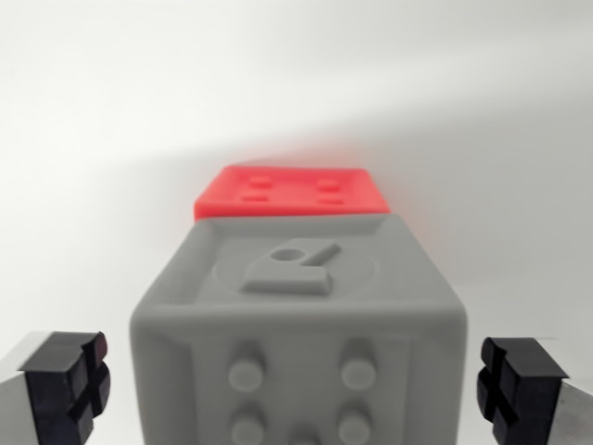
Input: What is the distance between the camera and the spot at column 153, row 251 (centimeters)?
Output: About 18.6 centimeters from the camera.
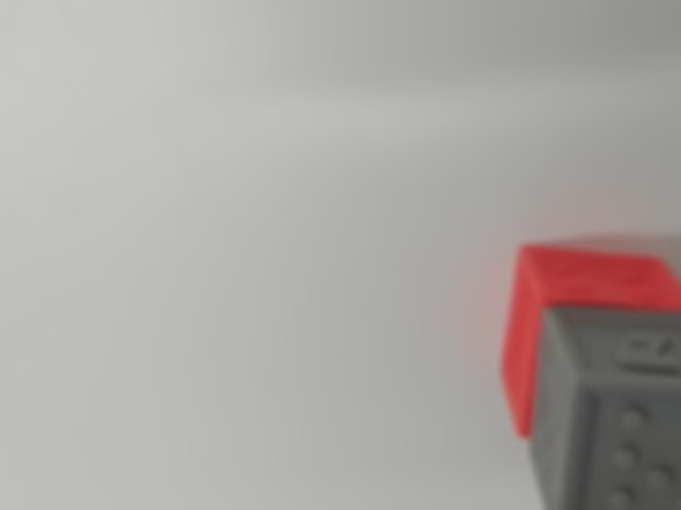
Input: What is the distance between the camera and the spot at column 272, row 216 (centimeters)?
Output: About 36.1 centimeters from the camera.
